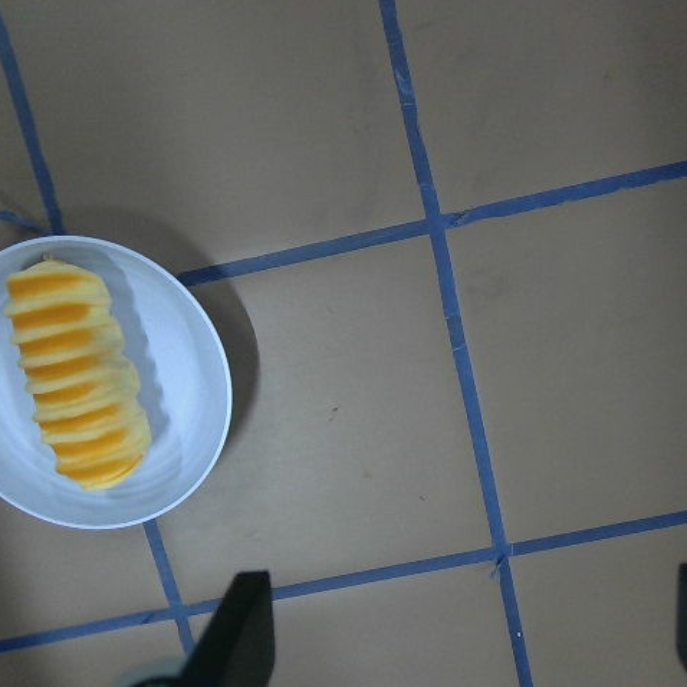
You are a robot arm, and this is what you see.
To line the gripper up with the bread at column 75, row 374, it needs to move 23 cm left.
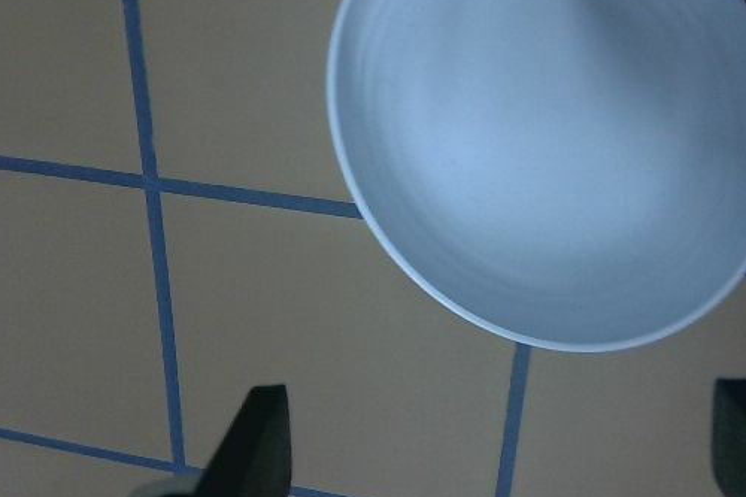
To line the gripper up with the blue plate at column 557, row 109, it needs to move 4 cm right.
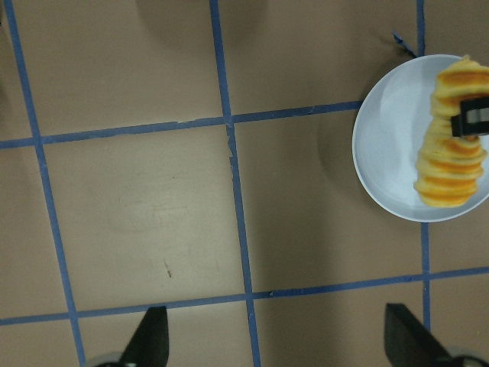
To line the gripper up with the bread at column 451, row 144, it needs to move 19 cm right.
